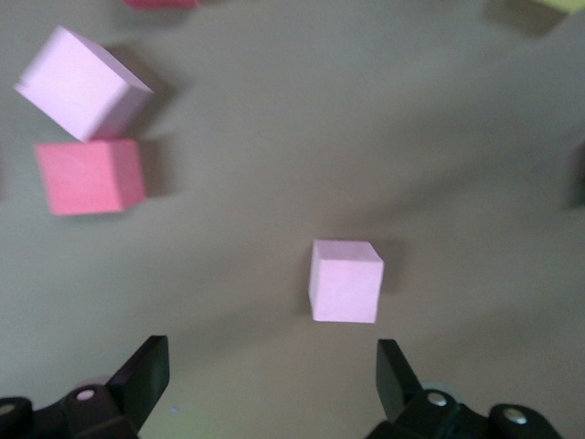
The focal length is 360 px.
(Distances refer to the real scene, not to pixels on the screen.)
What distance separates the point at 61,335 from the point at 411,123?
0.444 meters

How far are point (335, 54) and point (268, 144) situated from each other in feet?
0.346

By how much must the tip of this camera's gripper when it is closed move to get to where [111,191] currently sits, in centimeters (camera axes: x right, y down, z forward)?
(-14.5, -8.9, 13.4)

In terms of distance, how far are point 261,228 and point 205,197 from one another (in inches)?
2.61

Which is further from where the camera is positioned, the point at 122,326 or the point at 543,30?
the point at 122,326

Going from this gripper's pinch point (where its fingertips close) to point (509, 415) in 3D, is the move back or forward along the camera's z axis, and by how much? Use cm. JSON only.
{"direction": "back", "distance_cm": 6.9}

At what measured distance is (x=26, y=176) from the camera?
0.351 m

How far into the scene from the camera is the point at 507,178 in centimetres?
36.9

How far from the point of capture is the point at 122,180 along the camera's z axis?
30.7 cm

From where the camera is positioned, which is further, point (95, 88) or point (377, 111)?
point (377, 111)

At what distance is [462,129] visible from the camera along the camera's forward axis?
355 mm

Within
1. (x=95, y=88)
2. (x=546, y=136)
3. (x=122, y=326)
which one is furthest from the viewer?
(x=122, y=326)

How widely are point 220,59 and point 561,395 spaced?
0.560 m

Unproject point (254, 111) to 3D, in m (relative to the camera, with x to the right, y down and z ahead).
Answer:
(-0.040, -0.109, 0.343)

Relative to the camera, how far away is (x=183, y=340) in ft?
1.326

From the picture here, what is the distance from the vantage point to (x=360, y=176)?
1.192ft

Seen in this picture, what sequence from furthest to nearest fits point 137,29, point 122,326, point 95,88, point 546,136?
point 122,326
point 546,136
point 137,29
point 95,88

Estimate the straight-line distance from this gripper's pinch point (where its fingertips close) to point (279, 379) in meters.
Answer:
0.286

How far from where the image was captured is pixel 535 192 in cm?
37.4

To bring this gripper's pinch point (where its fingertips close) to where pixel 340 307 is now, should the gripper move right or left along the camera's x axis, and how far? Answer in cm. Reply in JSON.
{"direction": "right", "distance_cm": 5.3}

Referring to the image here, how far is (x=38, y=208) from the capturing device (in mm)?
360

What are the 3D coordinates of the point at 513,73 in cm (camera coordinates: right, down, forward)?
(21.2, -14.6, 34.2)

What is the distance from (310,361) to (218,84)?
32.0 cm

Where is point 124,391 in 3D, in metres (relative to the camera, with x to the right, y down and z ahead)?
(-0.056, 0.055, 0.115)

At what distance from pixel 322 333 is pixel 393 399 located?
0.292 metres

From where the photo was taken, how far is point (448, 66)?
0.339 metres
